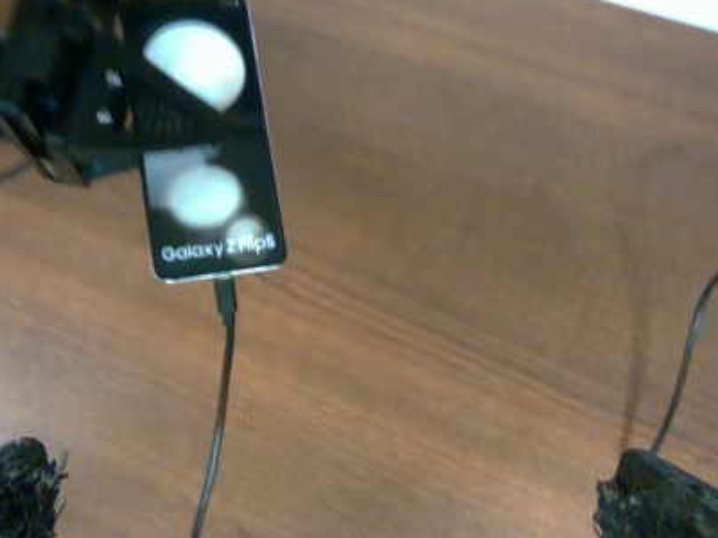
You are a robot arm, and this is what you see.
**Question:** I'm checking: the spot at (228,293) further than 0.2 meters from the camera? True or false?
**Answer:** True.

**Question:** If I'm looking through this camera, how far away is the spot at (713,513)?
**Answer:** 7 centimeters.

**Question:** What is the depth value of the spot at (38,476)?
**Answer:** 9 centimeters.

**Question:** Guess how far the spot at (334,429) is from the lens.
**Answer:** 45 centimeters.

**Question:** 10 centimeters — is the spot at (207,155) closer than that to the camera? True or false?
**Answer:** False.

